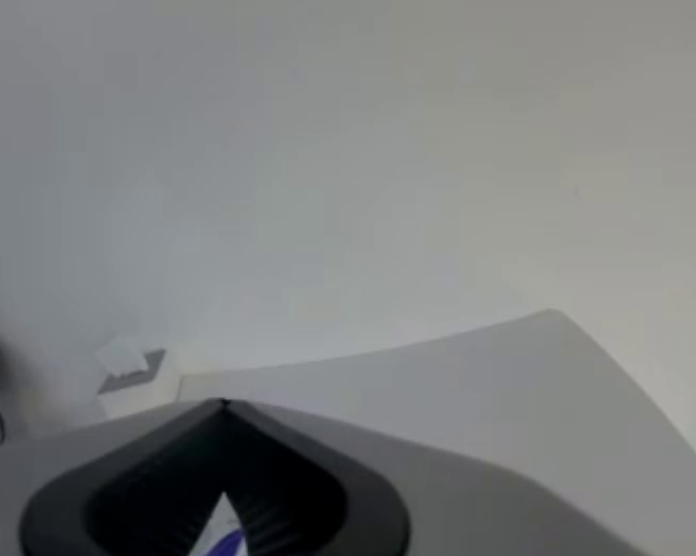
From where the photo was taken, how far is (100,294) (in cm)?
48.3

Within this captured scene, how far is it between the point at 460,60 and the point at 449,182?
15.6cm

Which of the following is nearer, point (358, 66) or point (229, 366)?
point (358, 66)

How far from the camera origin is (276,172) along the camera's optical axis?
0.417 metres

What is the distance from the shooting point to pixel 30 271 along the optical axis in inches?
18.19

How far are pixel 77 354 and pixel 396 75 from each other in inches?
31.73

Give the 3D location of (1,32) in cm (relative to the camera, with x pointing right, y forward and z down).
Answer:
(-64.0, 27.1, -50.2)

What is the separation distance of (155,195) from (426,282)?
427 mm

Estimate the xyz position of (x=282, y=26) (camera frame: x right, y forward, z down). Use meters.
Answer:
(-0.062, 0.345, -0.328)

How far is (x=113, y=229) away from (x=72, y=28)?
1.228 feet

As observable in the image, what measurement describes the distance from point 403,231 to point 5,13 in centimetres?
86.6

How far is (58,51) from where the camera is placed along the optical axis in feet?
1.029

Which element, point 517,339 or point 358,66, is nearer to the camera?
point 358,66

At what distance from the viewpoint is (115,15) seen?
309mm

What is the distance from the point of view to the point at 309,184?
16.70 inches

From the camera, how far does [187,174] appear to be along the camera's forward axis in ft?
1.350

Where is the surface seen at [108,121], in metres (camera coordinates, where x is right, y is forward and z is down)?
(-0.363, 0.371, -0.253)

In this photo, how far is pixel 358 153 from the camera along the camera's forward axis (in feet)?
1.347

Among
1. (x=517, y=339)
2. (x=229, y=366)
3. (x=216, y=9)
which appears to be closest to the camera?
(x=216, y=9)

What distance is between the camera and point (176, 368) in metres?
0.527

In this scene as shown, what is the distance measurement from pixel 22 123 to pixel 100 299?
1.300ft

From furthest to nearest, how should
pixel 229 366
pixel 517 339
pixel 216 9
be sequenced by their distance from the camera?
pixel 229 366 → pixel 517 339 → pixel 216 9

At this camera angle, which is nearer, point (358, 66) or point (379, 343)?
point (358, 66)
